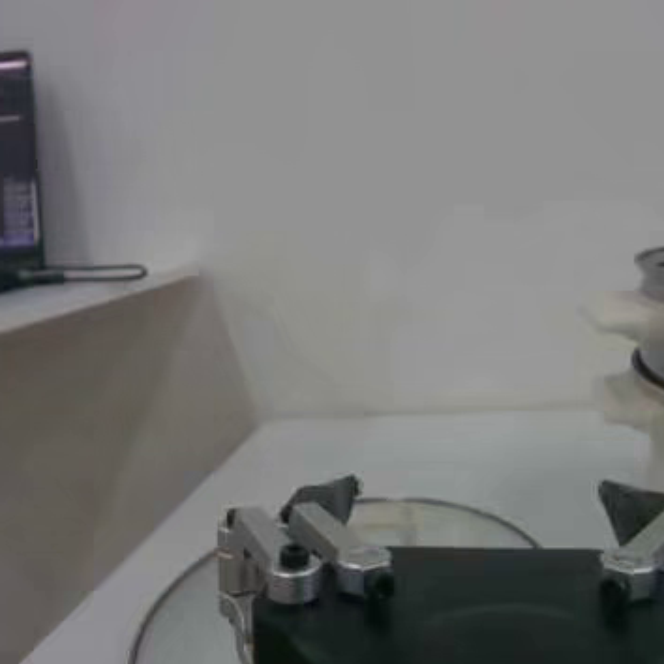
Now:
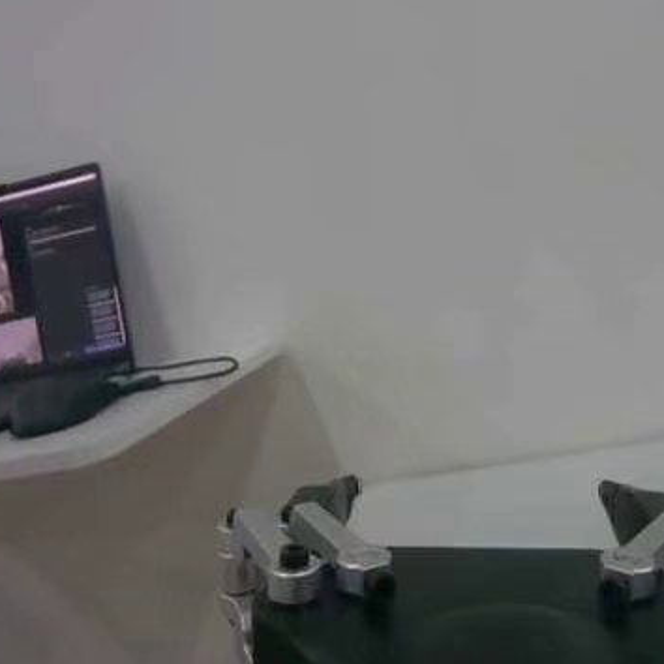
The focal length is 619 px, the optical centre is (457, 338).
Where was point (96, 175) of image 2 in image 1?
[26, 63]
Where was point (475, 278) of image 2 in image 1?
[403, 227]
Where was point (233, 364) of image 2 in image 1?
[142, 272]
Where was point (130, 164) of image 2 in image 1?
[61, 55]
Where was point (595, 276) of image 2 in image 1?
[519, 242]
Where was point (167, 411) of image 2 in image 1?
[67, 303]
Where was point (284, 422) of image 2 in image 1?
[196, 345]
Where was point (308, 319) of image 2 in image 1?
[233, 245]
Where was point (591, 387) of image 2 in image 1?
[501, 349]
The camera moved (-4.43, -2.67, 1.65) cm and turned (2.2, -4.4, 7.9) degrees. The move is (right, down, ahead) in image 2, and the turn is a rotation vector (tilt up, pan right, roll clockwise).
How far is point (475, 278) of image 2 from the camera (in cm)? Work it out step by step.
In image 1: (403, 227)
Lens distortion: small
Corrected for the turn = (403, 227) rotated by (-2.2, 4.4, -7.9) degrees = (438, 257)
Disparity in x = 438 - 475 = -37 px
Pixels from centre = 438 - 457 = -19 px
Depth = (focal length * move right - pixels from centre * move ahead) / disparity = (619 * (-4.43) - (-19) * 1.65) / (-37) = (-2742.17 - (-31.35)) / (-37) = -2710.82 / (-37) = 73.3 cm
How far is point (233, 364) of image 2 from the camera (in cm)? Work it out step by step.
In image 1: (142, 272)
Lens distortion: small
Corrected for the turn = (142, 272) rotated by (-2.2, 4.4, -7.9) degrees = (196, 337)
Disparity in x = 196 - 233 = -37 px
Pixels from centre = 196 - 457 = -261 px
Depth = (focal length * move right - pixels from centre * move ahead) / disparity = (619 * (-4.43) - (-261) * 1.65) / (-37) = (-2742.17 - (-430.65)) / (-37) = -2311.52 / (-37) = 62.5 cm
